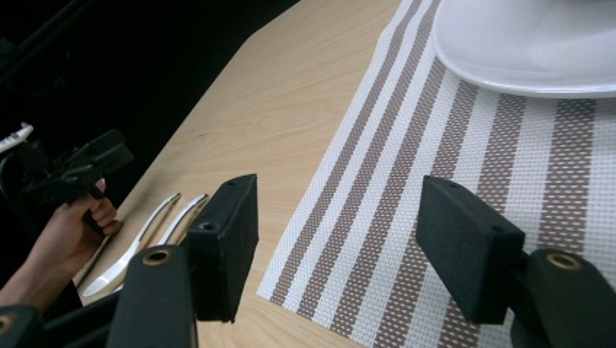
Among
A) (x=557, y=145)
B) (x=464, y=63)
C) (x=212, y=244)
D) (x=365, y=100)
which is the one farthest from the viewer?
(x=365, y=100)

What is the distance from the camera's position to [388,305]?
12.4 centimetres

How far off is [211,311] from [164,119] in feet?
4.219

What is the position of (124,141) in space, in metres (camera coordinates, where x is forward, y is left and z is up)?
(0.480, 0.280, 0.050)

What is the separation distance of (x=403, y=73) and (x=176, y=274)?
200 millimetres

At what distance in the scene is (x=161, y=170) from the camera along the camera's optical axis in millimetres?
518

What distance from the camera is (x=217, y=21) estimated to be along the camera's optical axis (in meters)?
1.349

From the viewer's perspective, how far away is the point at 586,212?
0.099 metres

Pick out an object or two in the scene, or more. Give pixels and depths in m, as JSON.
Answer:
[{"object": "plate", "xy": [531, 50], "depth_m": 0.144}]

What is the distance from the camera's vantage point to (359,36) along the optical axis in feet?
0.993

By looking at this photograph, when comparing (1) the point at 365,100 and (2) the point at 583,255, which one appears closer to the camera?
(2) the point at 583,255

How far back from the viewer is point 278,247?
19.1 centimetres

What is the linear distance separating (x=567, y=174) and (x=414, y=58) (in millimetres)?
134

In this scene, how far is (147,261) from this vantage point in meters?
0.065

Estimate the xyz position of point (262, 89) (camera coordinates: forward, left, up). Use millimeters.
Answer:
(412, 59, 111)

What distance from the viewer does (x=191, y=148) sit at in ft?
1.557

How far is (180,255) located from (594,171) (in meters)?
0.129

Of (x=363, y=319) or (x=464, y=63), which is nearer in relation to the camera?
(x=363, y=319)
